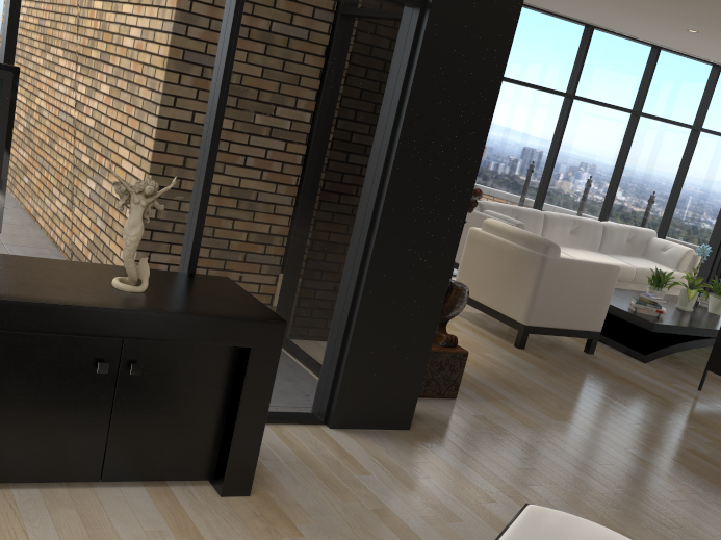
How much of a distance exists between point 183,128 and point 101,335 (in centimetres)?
113

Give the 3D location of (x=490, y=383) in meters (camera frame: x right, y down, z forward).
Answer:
(0.85, 0.75, 6.05)

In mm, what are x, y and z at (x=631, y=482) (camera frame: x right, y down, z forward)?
(1414, 1111, 4803)

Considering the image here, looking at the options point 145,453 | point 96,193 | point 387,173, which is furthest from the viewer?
point 387,173

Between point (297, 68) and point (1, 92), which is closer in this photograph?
point (1, 92)

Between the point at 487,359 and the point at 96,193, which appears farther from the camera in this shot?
the point at 487,359

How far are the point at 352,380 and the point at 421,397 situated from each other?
3.21 ft

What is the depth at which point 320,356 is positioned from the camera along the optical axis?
14.8ft

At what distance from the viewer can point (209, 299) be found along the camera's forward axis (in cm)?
352

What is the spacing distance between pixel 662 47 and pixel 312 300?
286 inches

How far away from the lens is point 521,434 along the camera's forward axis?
516 cm

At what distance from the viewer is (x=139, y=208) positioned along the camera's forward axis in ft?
10.9

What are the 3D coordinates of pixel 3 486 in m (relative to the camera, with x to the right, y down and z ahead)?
(-1.29, 0.78, 3.20)

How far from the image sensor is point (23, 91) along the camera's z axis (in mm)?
3529

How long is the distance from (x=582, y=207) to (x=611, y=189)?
0.43 meters

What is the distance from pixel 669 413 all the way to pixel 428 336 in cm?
251

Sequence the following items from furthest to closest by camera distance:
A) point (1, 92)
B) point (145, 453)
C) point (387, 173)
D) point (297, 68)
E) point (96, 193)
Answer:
point (387, 173)
point (297, 68)
point (96, 193)
point (145, 453)
point (1, 92)

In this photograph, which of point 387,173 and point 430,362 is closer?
point 387,173

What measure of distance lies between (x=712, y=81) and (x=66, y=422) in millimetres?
9524

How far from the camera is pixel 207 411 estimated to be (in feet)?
11.4

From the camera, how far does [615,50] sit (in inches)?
397

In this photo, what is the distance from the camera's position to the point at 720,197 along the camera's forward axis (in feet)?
37.8

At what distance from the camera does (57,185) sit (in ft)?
12.1
